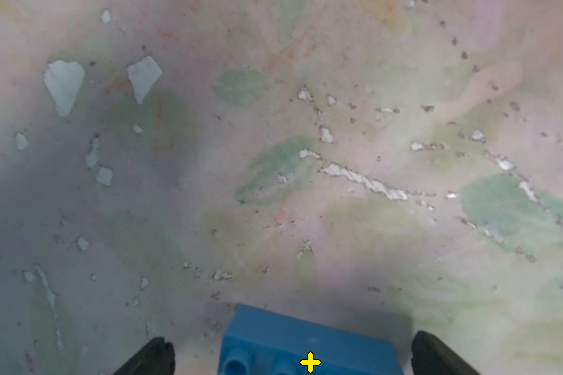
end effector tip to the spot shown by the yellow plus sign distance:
1.2 centimetres.
